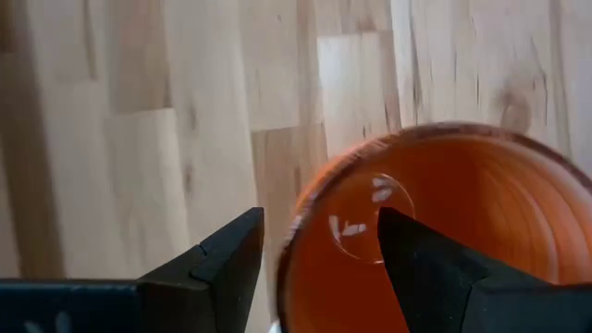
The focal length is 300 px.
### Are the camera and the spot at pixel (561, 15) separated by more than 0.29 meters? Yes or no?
No.

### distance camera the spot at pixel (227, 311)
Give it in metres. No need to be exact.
0.06 meters.

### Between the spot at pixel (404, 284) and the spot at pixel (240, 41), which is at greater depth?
The spot at pixel (240, 41).

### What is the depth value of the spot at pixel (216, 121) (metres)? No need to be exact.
0.18 meters.

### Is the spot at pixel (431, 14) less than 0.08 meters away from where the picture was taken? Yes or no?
No.

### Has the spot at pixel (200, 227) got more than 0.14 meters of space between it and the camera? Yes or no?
Yes.

